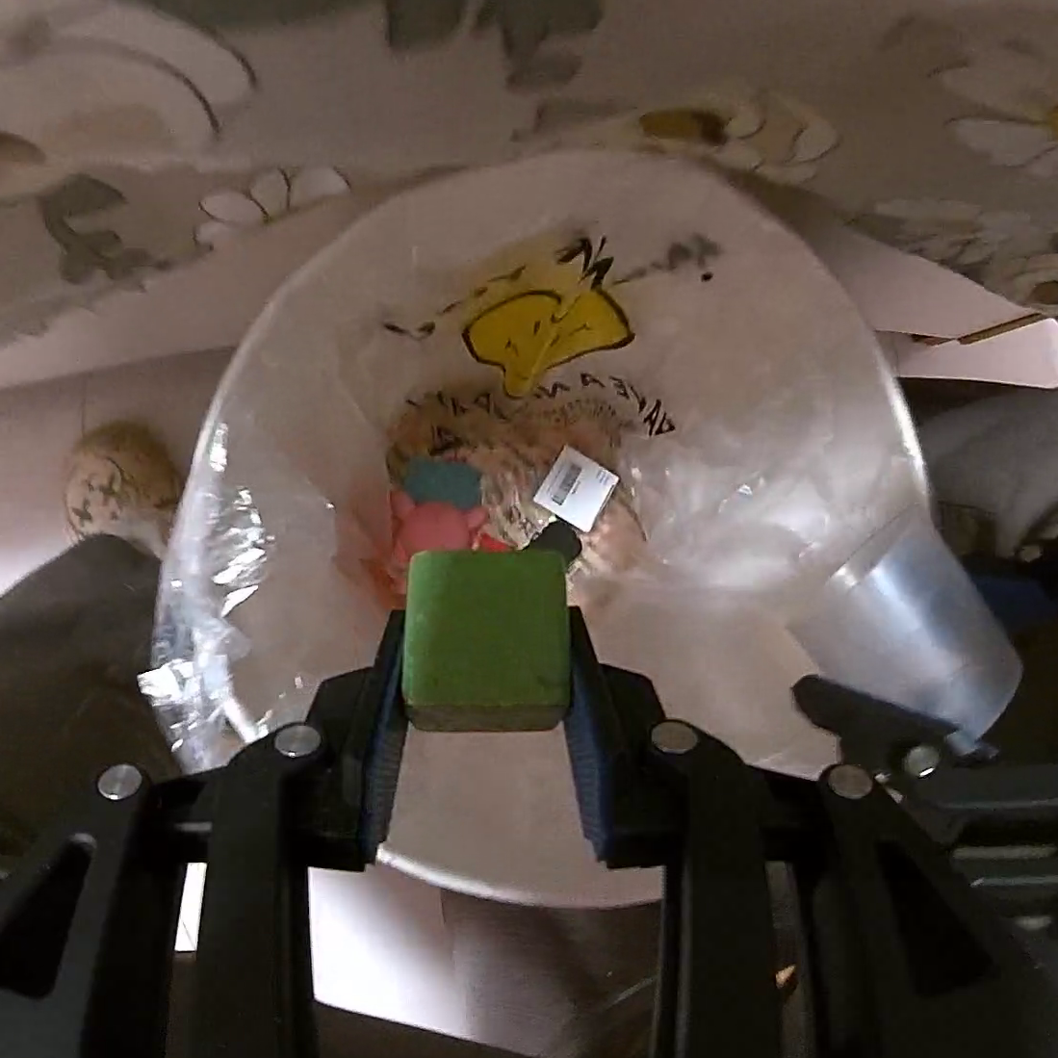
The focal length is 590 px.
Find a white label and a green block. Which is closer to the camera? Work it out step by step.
White label: pixel (579, 487), depth ≈ 38.2 cm
Green block: pixel (488, 627), depth ≈ 9.6 cm
Depths: 9.6 < 38.2
Closer: green block
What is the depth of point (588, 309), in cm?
25.9
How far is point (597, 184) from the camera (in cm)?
17.3
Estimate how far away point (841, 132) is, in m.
0.10
